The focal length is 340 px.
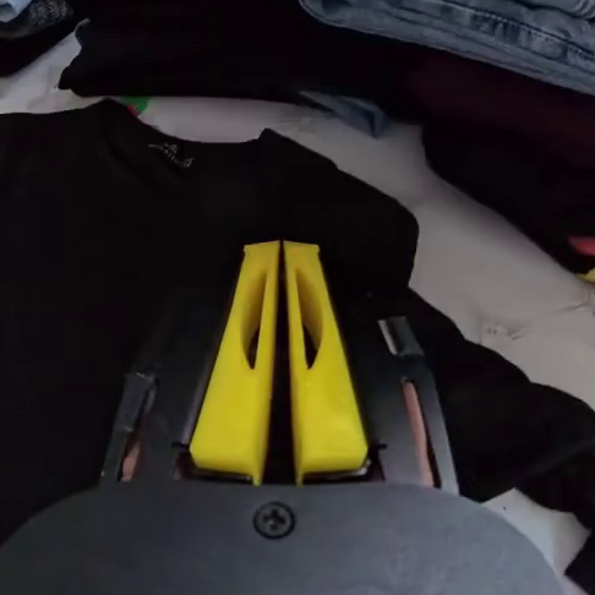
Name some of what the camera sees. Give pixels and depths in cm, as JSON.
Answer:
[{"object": "black long sleeve", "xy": [77, 267], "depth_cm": 25.4}]

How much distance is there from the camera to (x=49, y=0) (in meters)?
0.309

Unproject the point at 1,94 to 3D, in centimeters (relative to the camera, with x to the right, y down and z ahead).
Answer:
(-49.2, -32.5, 36.7)

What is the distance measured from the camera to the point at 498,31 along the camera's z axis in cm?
15.0

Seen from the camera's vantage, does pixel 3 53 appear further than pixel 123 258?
Yes

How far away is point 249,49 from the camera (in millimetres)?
253

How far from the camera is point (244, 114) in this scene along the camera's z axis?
32.2cm

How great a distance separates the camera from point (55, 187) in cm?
27.7

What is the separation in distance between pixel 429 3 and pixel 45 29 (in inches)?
23.42

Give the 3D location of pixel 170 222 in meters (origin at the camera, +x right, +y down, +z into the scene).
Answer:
(-0.106, -0.062, 0.268)

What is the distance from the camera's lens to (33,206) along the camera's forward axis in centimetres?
26.9

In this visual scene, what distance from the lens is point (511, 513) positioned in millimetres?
197

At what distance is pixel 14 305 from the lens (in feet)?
0.785

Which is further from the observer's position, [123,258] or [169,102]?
[169,102]

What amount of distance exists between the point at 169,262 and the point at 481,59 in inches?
10.66

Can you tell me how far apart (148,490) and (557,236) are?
32.6cm

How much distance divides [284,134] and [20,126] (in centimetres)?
33.3

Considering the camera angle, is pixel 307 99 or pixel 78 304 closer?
pixel 78 304
